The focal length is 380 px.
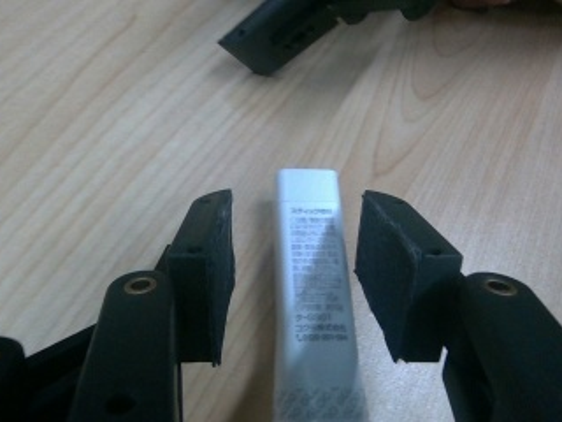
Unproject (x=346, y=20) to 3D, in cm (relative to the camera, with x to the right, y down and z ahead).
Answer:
(2.3, -6.6, 13.3)

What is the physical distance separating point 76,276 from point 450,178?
0.450 feet

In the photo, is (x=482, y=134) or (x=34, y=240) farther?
(x=482, y=134)

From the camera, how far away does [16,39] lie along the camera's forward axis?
6.24 inches

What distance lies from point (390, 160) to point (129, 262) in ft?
0.335

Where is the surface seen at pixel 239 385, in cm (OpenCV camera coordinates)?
(-1.2, 5.1, 10.9)

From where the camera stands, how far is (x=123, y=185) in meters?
0.133

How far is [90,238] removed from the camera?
12.4cm

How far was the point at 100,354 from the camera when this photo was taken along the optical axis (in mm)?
54

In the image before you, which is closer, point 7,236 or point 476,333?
point 476,333

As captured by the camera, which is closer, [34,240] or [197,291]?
[197,291]

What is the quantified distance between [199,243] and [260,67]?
0.333 feet

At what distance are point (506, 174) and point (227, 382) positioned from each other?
0.128 meters

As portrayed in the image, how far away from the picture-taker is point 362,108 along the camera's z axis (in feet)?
0.522

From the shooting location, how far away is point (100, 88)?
0.151 meters

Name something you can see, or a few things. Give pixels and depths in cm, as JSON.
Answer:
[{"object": "white printed tube", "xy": [315, 291], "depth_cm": 9.0}]

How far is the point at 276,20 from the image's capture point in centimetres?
13.4

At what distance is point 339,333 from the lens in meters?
0.086
